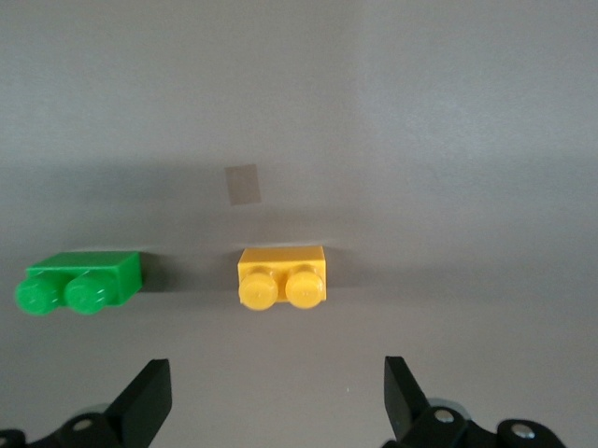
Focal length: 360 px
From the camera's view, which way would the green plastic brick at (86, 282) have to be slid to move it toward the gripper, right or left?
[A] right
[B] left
A
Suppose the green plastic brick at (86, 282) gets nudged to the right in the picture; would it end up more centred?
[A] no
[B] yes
B
